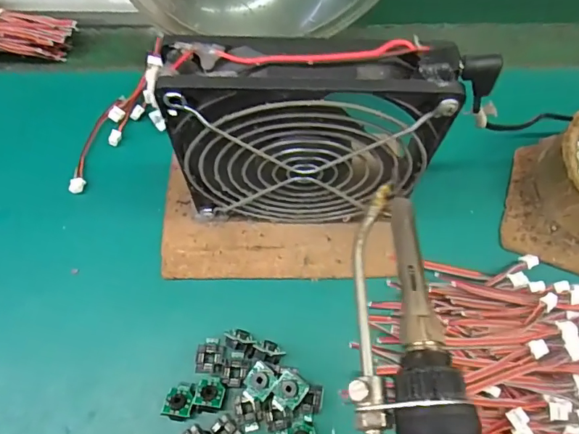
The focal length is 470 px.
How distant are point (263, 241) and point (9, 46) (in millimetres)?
219

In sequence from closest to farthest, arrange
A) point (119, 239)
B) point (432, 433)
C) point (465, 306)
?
point (432, 433) < point (465, 306) < point (119, 239)

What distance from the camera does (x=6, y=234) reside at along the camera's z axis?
0.917 feet

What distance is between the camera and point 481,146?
1.051 feet

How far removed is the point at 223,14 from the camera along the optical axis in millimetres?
306

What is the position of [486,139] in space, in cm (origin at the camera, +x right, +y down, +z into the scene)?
(13.5, -5.3, 32.1)

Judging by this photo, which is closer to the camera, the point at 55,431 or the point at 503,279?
the point at 55,431

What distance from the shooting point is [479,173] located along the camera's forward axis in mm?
311

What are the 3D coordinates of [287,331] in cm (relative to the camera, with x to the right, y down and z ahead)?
(-0.1, 6.4, 26.2)

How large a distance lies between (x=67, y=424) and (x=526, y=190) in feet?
0.968

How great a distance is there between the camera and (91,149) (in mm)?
300

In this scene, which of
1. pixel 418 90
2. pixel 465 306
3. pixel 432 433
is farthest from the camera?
pixel 465 306

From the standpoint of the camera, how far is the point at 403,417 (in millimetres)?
130

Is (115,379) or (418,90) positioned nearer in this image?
(418,90)

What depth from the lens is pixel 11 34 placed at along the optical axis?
1.017 feet

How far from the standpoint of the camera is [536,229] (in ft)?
0.938

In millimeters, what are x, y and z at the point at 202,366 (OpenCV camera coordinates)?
(-46, 79, 247)

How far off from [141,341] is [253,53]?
165 millimetres

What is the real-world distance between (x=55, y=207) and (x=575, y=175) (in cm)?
30.3

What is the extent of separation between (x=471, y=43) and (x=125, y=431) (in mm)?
354

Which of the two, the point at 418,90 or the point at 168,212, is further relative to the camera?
the point at 168,212

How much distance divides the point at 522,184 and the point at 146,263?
0.237 m

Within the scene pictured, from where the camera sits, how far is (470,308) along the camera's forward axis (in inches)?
9.83
